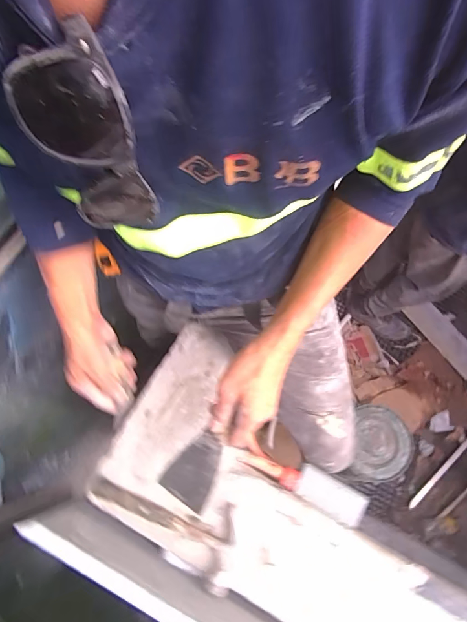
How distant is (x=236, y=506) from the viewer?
1.834 ft

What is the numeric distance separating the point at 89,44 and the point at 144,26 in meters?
0.024

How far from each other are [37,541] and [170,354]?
0.979 ft

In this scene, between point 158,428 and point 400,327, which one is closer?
point 158,428

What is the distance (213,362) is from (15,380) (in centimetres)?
36.4

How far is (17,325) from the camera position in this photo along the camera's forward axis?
62.3 cm

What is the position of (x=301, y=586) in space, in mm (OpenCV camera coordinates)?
(102, 411, 546)

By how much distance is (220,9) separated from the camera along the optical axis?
0.498 feet

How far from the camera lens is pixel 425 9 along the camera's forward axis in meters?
0.152

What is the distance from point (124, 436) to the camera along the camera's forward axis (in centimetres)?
60.1

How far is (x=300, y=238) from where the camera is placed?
0.423m

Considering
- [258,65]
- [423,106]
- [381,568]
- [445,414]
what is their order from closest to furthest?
[258,65] < [423,106] < [381,568] < [445,414]

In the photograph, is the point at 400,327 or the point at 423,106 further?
the point at 400,327

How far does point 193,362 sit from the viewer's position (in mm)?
635

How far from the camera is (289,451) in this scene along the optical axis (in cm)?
154.2

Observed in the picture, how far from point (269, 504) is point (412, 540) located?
4.375 feet

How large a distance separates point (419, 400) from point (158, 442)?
144.4 cm

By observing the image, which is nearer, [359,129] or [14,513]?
[359,129]

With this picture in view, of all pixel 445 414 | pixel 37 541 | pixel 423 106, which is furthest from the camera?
pixel 445 414

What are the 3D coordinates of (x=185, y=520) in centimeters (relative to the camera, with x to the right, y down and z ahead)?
(-6.9, 31.2, 55.5)

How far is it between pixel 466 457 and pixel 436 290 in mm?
853

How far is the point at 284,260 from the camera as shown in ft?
1.436

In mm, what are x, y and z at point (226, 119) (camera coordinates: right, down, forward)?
(-3, -106, 203)
